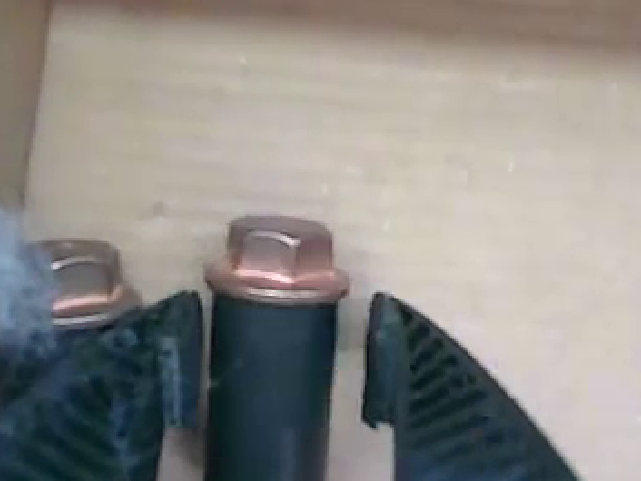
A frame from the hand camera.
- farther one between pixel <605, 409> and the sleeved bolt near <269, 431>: Pixel <605, 409>.
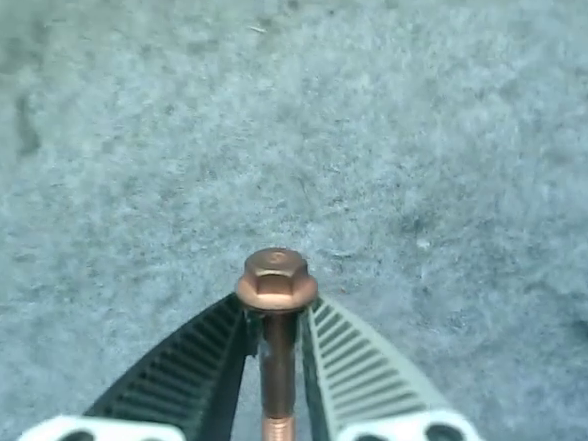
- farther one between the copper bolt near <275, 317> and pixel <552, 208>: Pixel <552, 208>.
